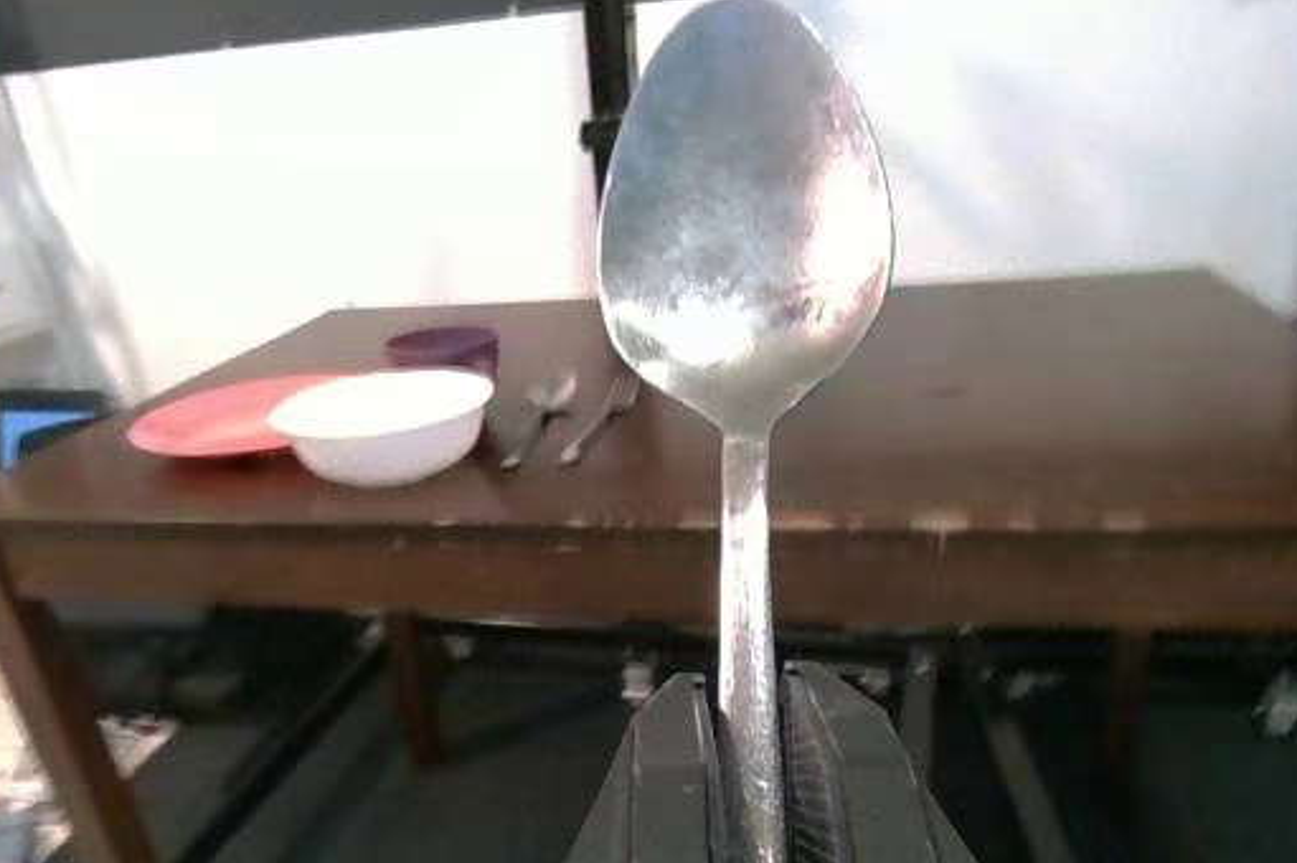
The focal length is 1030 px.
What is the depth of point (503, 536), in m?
0.623
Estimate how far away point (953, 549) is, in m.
0.570
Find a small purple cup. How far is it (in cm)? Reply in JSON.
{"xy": [442, 346], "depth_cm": 81.2}
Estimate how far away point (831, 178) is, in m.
0.135
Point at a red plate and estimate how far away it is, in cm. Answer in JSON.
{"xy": [209, 420], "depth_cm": 84.5}
